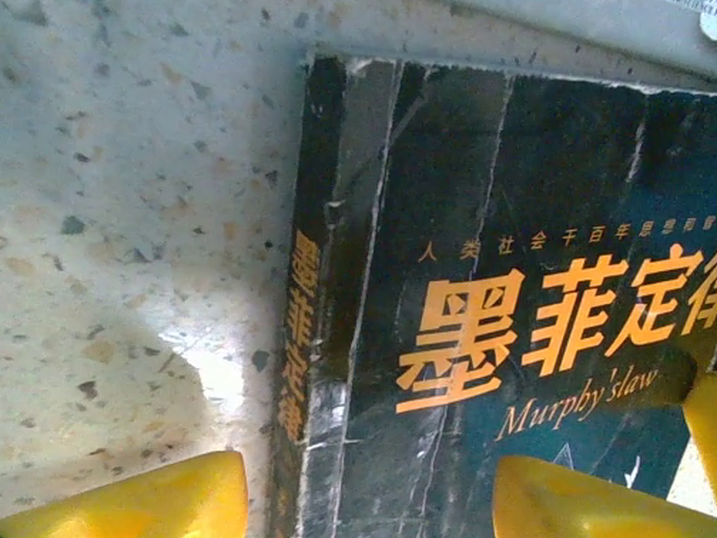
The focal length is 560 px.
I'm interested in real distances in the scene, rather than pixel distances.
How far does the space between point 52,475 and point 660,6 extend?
13.3 centimetres

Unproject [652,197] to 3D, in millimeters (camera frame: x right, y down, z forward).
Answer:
(60, -14, 112)

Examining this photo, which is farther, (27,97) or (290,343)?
(290,343)

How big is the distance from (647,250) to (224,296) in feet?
0.294

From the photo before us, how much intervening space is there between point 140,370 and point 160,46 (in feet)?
0.156

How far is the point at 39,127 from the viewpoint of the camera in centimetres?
6.7

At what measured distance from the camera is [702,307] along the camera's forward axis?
14.3cm

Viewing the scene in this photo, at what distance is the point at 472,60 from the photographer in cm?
9.5

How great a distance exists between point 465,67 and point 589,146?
1.26 inches

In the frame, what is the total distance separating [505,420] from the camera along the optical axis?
11.8 centimetres

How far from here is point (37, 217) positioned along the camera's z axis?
7.1 centimetres

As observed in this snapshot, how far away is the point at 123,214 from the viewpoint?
3.00 inches

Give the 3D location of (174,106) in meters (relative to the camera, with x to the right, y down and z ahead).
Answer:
(-0.024, -0.022, 0.074)

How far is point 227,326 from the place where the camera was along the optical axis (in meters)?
0.091

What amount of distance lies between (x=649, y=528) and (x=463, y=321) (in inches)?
1.65

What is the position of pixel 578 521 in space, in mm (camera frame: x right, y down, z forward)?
(27, 31, 68)

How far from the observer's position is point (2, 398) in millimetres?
77

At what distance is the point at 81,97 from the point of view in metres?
0.068

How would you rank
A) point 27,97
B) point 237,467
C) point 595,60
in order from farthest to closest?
point 595,60
point 237,467
point 27,97

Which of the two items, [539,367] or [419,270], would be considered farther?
[539,367]

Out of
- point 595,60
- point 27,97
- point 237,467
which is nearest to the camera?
point 27,97

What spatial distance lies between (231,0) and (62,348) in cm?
5.3

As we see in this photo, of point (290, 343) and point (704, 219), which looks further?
point (704, 219)
